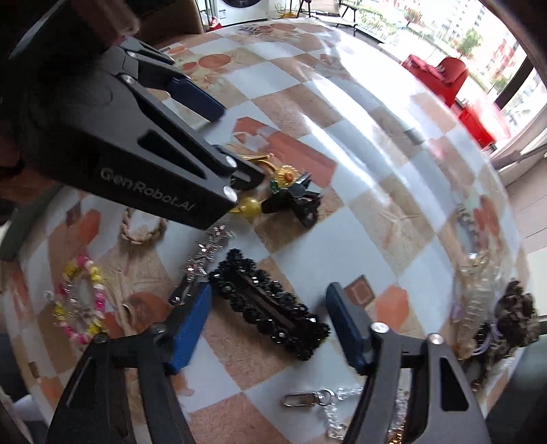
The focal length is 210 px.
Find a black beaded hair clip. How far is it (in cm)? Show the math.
Position in the image: (257, 296)
Opposite edges: (252, 323), (283, 288)
Apparent span = √((283 - 252)² + (323 - 288)²) = 47 px
True span ≈ 2.7 cm
Depth = focal length × true span / apparent span = 210 × 2.7 / 47 = 12.1 cm
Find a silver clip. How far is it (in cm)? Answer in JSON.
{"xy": [325, 397], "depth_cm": 10.1}
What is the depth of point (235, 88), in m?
0.177
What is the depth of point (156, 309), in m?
0.117
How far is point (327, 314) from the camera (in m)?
0.120
